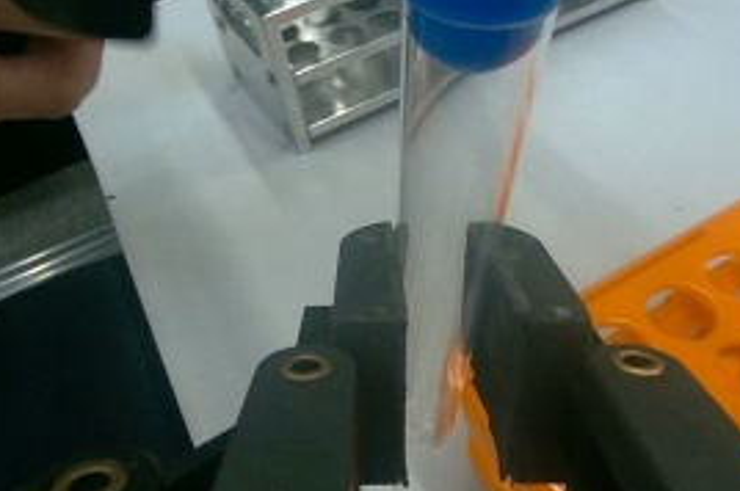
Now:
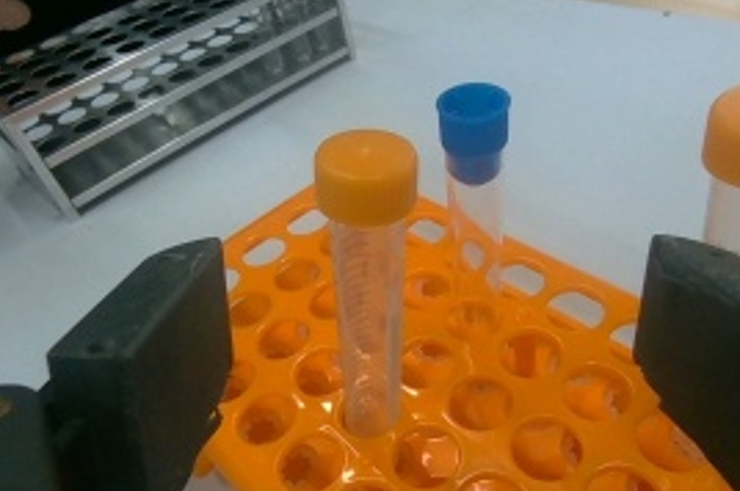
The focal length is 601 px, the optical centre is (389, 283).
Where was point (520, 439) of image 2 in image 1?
out of view
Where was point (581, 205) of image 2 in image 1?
out of view
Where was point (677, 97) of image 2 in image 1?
out of view
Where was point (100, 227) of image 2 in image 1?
[339, 169]
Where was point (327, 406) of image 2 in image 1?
out of view
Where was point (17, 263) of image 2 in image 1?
[237, 195]
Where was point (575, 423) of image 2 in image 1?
out of view
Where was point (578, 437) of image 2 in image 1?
out of view
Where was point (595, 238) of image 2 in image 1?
out of view
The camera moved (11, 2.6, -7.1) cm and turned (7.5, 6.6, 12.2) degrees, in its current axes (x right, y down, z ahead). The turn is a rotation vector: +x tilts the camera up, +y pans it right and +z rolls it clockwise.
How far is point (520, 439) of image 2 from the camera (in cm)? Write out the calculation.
Match in image 1: out of view, so can't triangulate
Depth by eye ≈ 16.0 cm
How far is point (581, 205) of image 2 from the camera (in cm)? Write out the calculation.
Match in image 1: out of view, so can't triangulate
Depth by eye ≈ 29.6 cm
